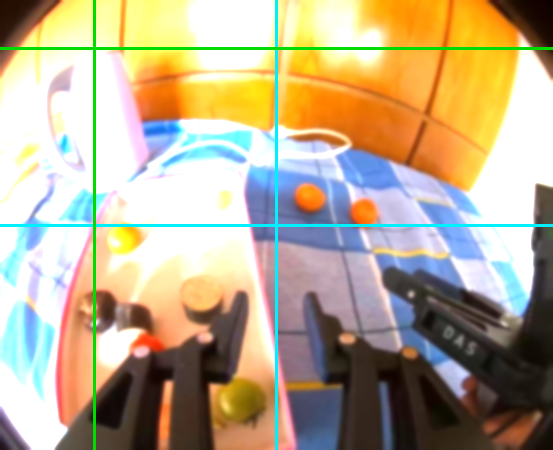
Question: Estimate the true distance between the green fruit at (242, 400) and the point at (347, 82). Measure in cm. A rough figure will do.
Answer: ~54 cm

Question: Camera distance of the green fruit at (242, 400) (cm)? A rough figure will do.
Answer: ~11 cm

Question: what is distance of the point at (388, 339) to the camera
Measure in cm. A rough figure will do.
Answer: ~17 cm

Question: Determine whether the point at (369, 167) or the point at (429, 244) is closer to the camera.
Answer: the point at (429, 244)

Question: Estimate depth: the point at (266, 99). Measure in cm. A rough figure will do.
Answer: ~39 cm

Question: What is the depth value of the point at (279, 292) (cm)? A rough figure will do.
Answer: ~20 cm

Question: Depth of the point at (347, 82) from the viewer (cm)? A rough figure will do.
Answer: ~35 cm

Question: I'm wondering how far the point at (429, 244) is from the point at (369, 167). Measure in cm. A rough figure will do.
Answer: ~21 cm

